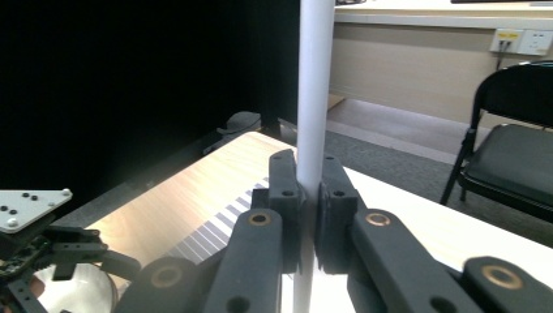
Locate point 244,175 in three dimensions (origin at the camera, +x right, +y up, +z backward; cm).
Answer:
(-6.0, -3.8, -54.3)

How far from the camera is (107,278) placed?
347mm

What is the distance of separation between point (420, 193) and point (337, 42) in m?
0.931

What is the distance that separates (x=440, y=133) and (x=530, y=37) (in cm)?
76.7

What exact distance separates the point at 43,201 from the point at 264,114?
1.538 meters

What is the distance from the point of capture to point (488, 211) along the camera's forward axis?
1.208 metres

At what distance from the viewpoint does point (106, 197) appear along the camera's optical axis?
56.63 inches

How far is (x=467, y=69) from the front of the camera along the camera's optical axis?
4.077 ft

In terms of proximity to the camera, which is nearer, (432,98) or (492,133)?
(492,133)

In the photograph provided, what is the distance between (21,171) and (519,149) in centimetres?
173.0

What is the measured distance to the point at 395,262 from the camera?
0.056 metres

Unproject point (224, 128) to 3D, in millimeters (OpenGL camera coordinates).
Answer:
(-325, 173, -1817)

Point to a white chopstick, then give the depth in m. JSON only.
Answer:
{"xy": [314, 78], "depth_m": 0.073}

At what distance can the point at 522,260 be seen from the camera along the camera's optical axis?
34.6cm

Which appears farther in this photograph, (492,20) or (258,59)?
(258,59)

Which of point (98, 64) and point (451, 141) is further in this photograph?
point (451, 141)

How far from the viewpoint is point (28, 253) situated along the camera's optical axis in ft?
0.842

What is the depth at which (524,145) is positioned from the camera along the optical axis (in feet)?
2.881
